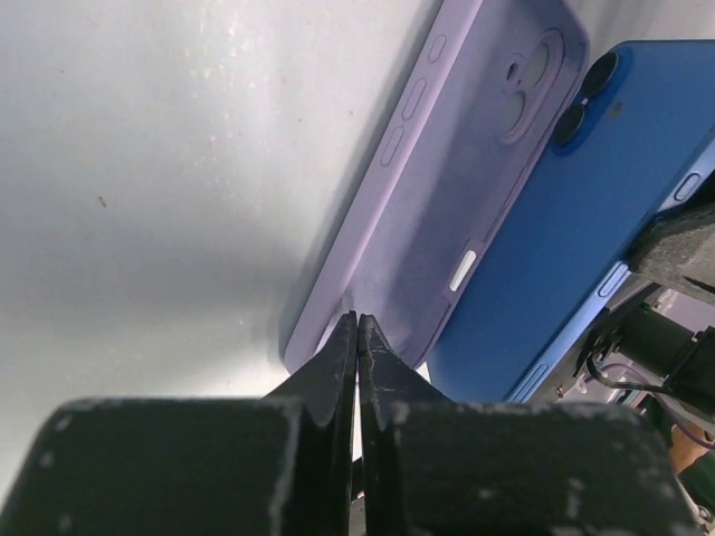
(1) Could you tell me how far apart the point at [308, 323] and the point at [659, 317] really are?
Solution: Looks like 49.4 centimetres.
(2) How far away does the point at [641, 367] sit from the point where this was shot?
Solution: Somewhere near 51.8 centimetres.
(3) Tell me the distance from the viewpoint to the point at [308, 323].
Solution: It's roughly 13.9 centimetres from the lens.
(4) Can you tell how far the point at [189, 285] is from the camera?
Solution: That's 10.9 centimetres.
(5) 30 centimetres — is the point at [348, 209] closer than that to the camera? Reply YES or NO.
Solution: YES
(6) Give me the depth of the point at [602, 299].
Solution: Somewhere near 12.3 centimetres.
